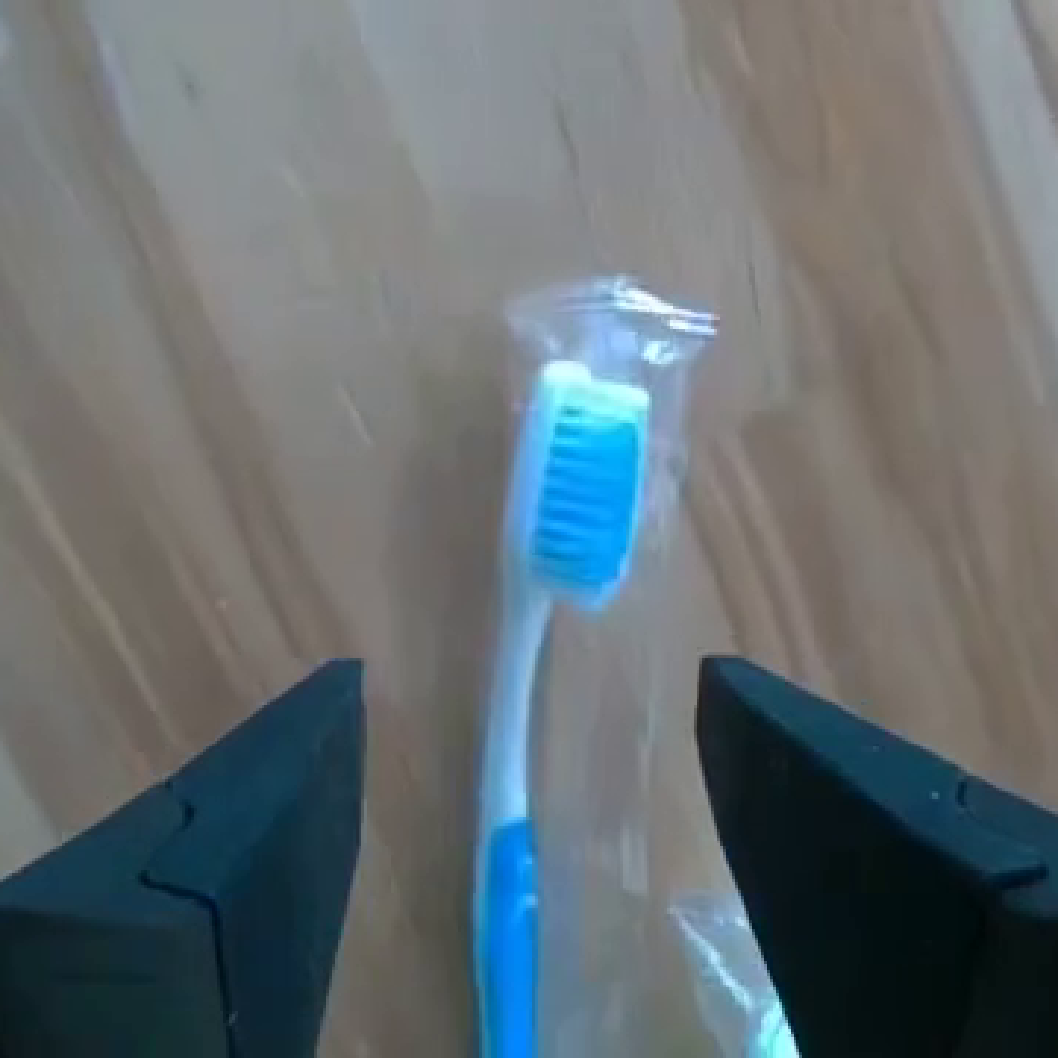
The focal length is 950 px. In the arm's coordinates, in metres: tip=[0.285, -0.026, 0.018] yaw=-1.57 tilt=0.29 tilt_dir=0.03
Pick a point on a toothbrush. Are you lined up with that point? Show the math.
Toothbrush: at (571, 515)
Spot straight below the gripper: (533, 642)
Gap right in the picture ~ 0.005 m
Gap up in the picture ~ 0.019 m
Picture right, in the arm's axes = (cos(yaw), sin(yaw)) = (cos(-1.57), sin(-1.57)) = (0.001, -1.000)
Picture up, in the arm's axes = (-sin(yaw), cos(yaw)) = (1.000, 0.001)
Move = gap right * picture right + gap up * picture up = 0.005 * (0.001, -1.000) + 0.019 * (1.000, 0.001) = (0.019, -0.005) m
Goal = tip + move = (0.285, -0.026) + (0.019, -0.005) = (0.304, -0.031) m
Distance to move = sqrt(0.019**2 + (-0.005)**2) = 0.01965 m
Lined up (within 0.02 m)? 0.01965 < 0.02, so yes
